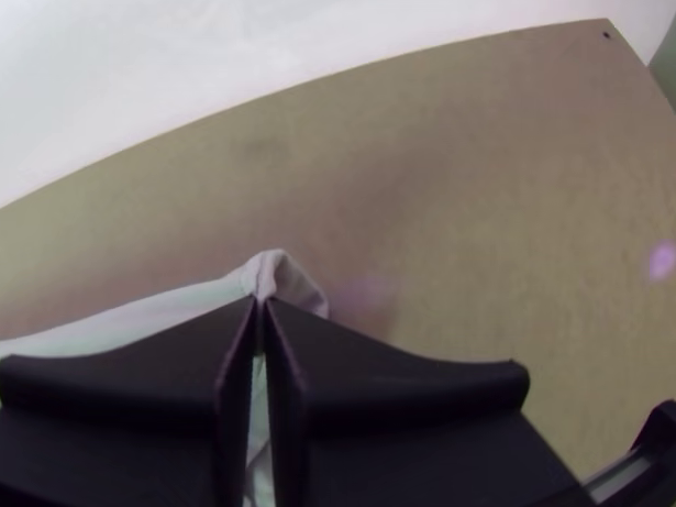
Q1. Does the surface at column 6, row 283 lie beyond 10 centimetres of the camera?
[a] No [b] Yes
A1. [b]

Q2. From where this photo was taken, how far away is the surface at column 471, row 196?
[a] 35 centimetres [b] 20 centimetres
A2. [b]

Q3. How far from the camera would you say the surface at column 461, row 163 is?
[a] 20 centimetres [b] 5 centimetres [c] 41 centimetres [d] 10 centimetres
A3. [a]

